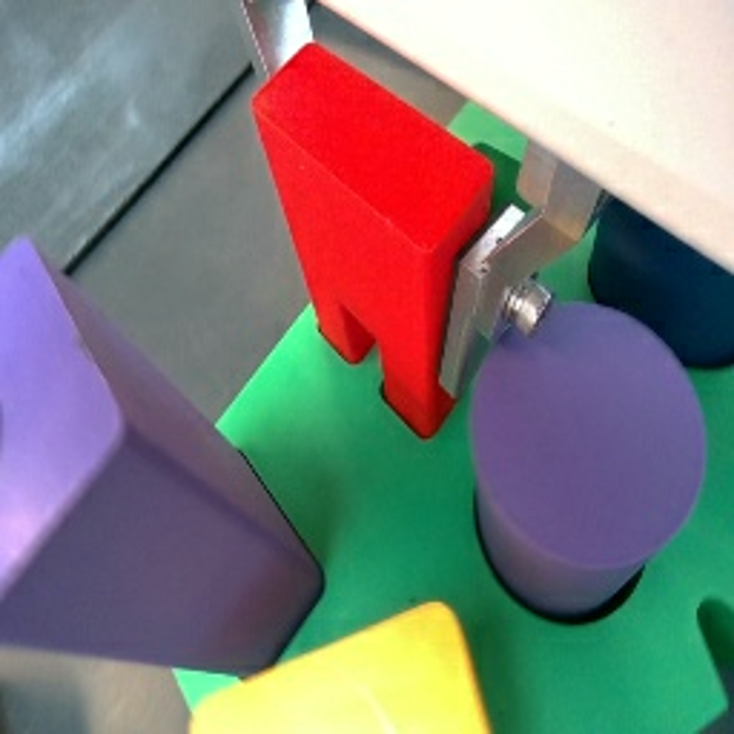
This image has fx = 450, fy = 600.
Relative to the camera, the surface at (173,583) sits at a depth of 9.8 centimetres.
The depth of the surface at (164,104) is 35.1 centimetres.
The picture puts the surface at (468,388) at a depth of 17.4 centimetres.
The surface at (397,265) lies at roughly 10.8 centimetres from the camera.
The range from the camera to the surface at (236,526) is 10.5 centimetres.
The range from the camera to the surface at (339,299) is 15.2 centimetres.
The distance from the camera to the surface at (600,268) is 15.7 centimetres.
